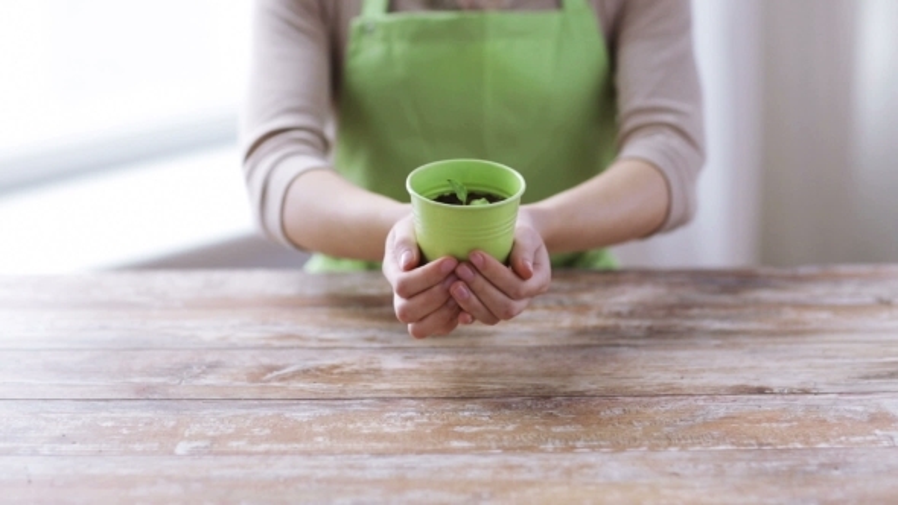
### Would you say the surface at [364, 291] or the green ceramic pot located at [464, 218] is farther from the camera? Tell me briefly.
The surface at [364, 291] is the farther one.

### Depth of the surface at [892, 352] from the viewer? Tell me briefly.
1.41m or so.

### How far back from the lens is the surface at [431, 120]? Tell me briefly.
The camera is 1.70m from the surface at [431, 120].

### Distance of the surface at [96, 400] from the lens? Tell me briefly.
About 1.35m.

